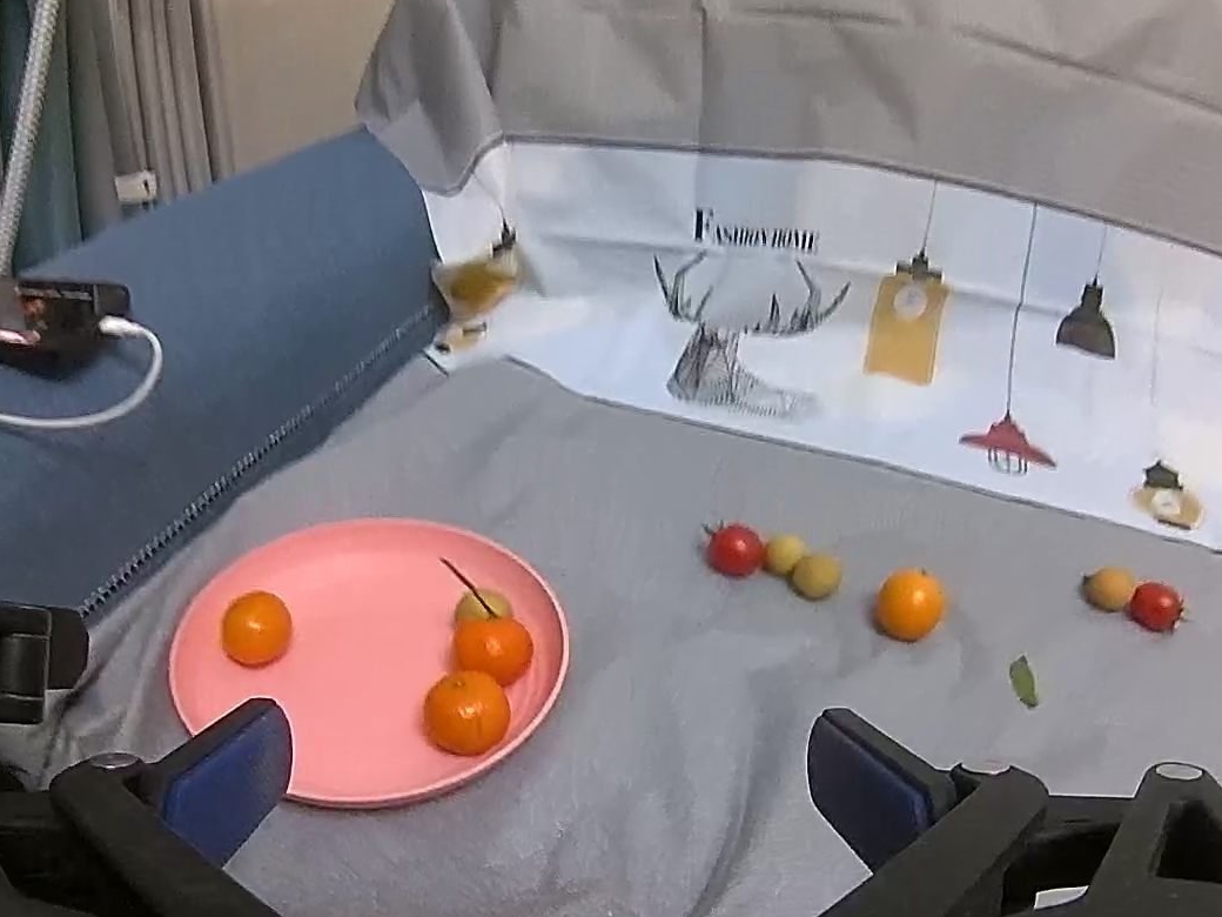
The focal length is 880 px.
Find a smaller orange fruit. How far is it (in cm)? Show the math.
Pixel: (255, 630)
Edges: (256, 590), (256, 667)
Size in the image = 667 - 590 = 77 px
True size ~ 3.8 cm
Depth = focal length * true size / size in the image = 880 * 3.8 / 77 = 43.4 cm
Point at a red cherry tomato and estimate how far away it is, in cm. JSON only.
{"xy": [732, 550], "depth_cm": 50.7}
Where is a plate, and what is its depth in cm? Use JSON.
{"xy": [373, 593], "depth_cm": 47.7}
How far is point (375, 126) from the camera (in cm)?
78.8
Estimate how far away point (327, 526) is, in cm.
49.0
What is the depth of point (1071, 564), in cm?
50.6
